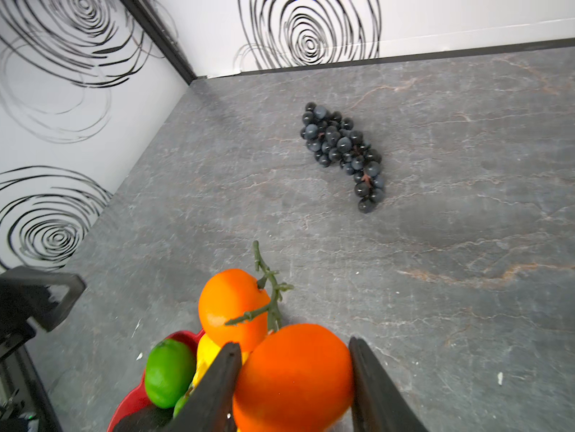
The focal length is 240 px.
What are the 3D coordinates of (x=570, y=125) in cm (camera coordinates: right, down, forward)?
(31.1, -9.4, 25.7)

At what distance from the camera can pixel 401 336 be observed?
0.791ft

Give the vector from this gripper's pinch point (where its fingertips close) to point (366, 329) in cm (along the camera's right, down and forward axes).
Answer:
(8.4, 6.4, 16.2)

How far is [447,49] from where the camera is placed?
0.391 metres

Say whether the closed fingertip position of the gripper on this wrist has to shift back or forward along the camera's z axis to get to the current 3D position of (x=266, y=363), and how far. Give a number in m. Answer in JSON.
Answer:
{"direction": "back", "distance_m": 0.020}

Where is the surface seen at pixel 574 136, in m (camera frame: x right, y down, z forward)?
(0.307, -0.080, 0.251)

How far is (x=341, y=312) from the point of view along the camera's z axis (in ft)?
0.901

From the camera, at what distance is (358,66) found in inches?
17.41

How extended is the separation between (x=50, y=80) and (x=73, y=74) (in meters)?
0.047

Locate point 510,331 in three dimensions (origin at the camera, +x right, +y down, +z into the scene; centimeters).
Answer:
(19.8, 9.5, 20.9)

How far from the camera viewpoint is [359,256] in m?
0.293

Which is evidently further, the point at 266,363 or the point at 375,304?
the point at 375,304

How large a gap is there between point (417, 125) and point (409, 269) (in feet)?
0.647

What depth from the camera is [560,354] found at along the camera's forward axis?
192mm

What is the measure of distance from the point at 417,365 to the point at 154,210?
513 mm

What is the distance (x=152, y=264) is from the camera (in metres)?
0.443

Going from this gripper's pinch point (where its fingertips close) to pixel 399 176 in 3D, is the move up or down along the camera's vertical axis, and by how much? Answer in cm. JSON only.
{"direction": "up", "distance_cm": 9.9}

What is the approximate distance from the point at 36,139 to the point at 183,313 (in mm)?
519

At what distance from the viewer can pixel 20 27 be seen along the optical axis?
488 mm

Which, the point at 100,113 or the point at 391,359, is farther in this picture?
the point at 100,113

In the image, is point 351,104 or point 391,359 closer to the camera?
point 391,359

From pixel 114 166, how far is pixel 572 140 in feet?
2.880

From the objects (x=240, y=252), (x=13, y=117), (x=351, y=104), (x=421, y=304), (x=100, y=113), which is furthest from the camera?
(x=100, y=113)

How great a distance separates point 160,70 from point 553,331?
3.005ft

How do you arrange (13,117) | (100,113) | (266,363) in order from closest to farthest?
1. (266,363)
2. (13,117)
3. (100,113)

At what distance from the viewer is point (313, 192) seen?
1.188ft

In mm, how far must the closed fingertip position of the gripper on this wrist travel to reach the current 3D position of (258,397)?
26
